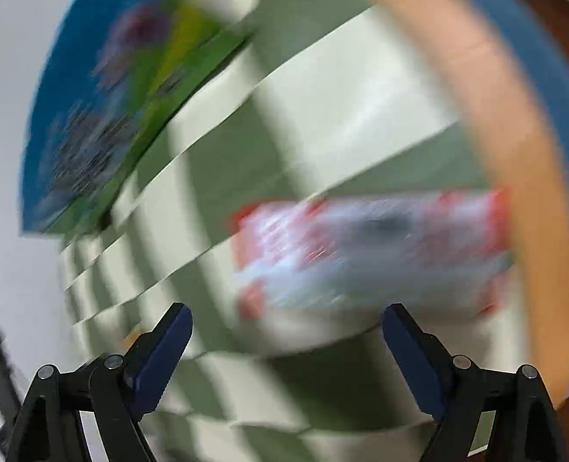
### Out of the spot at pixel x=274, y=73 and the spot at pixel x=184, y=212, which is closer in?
The spot at pixel x=274, y=73

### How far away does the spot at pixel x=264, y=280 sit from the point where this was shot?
16.2 cm

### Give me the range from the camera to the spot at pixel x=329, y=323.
14.2 cm

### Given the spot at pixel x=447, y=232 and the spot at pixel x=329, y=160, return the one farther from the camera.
The spot at pixel x=329, y=160

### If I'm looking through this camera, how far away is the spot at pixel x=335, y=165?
13.1 cm

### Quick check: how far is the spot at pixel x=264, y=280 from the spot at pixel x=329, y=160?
8.1 cm

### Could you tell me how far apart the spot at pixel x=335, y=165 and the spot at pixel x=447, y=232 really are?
6.4 cm

